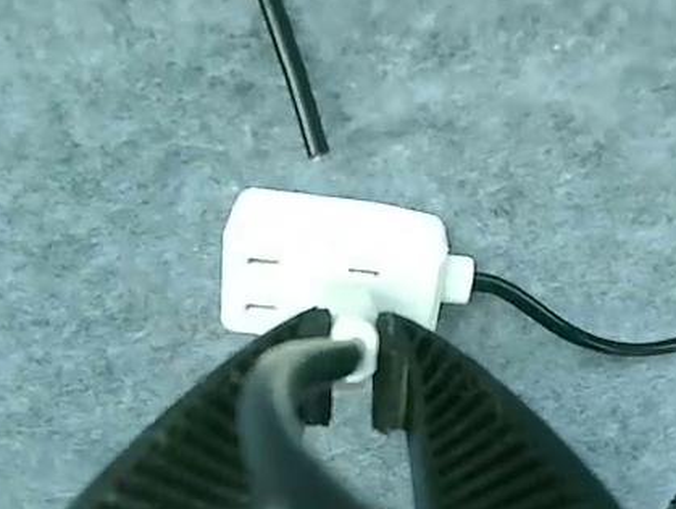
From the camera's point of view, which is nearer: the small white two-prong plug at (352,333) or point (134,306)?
the small white two-prong plug at (352,333)
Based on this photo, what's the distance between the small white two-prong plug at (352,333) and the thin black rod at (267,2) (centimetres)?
6.9 centimetres
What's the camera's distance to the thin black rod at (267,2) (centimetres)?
14.6 centimetres
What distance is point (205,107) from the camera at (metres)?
0.162 metres
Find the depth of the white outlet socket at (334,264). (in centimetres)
15.8 centimetres
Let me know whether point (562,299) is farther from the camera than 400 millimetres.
nope
